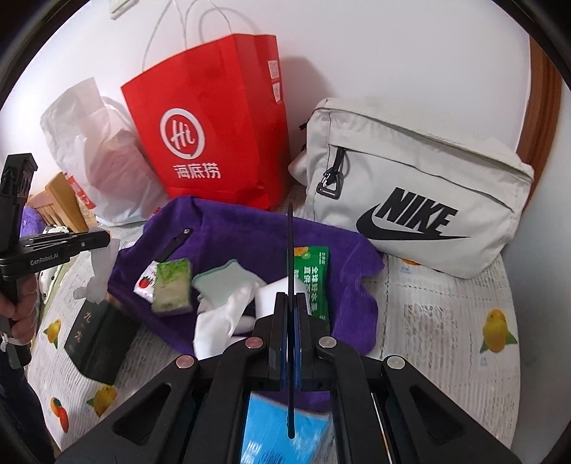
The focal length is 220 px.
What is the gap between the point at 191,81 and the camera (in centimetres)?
19.3

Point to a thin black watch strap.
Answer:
(291, 243)

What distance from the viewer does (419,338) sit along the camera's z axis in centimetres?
20.0

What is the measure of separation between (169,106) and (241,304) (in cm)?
27.2

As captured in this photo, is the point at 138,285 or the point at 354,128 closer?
the point at 354,128

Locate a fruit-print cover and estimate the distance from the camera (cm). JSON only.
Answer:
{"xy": [446, 321], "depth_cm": 20.5}

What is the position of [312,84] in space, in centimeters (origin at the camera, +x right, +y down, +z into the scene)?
(3.6, -25.3, 28.4)

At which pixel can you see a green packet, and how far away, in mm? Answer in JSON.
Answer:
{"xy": [312, 278], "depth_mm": 257}

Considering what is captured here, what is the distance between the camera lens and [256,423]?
12.2cm

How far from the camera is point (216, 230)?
0.335m

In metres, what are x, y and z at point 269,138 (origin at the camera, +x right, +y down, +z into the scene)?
(-0.028, -0.143, 0.278)

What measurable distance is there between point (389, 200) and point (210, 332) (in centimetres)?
22.6

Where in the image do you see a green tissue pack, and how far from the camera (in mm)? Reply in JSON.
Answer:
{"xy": [171, 286], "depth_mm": 243}

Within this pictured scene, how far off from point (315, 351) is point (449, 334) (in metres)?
0.226

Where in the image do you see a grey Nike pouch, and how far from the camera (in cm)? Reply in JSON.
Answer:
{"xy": [410, 186], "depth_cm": 20.9}

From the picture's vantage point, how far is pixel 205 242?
0.321 meters

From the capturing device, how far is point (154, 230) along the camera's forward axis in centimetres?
32.2

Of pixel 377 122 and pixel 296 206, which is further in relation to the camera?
pixel 296 206

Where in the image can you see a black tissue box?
(96, 343)

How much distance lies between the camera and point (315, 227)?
28.2cm

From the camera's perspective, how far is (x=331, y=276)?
10.28 inches

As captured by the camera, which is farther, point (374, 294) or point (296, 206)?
point (296, 206)

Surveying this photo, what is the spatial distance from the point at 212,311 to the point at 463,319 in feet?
0.966
